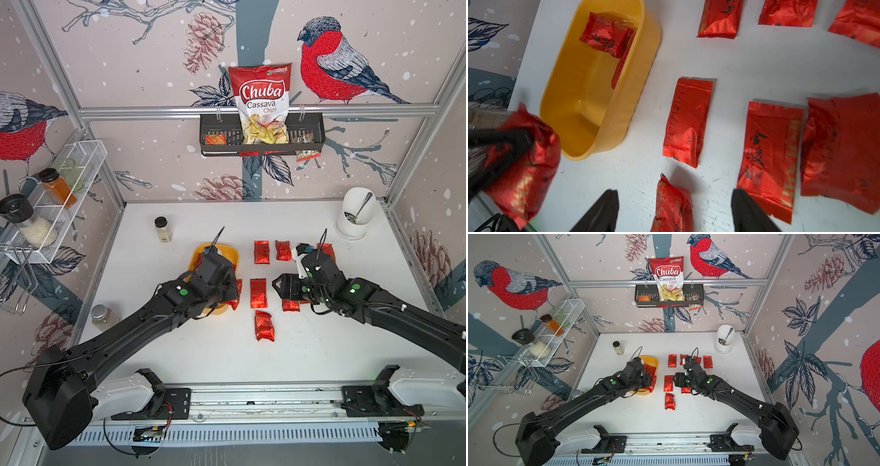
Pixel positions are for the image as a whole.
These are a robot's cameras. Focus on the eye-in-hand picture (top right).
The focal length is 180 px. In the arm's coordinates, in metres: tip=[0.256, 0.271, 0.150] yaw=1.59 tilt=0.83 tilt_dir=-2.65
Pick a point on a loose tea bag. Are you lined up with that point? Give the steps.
Loose tea bag: pixel (671, 216)
Spot straight below the gripper: (726, 170)
Error right in the image ≈ -0.060 m
Error up in the image ≈ -0.049 m
Image right, in the arm's axes = (cos(yaw), sin(yaw)) = (cos(1.59), sin(1.59)) = (-0.019, 1.000)
Image up, in the arm's axes = (-sin(yaw), cos(yaw)) = (-1.000, -0.019)
Move = error right · image right + error up · image up = -0.060 · (-0.019, 1.000) + (-0.049) · (-1.000, -0.019) = (0.050, -0.059) m
New position = tip + move = (0.256, 0.271) + (0.050, -0.059) = (0.306, 0.212) m
Distance to move = √(0.050² + (-0.059)²) = 0.077 m
Lined up (within 0.02 m)? 0.077 ≥ 0.02, so no
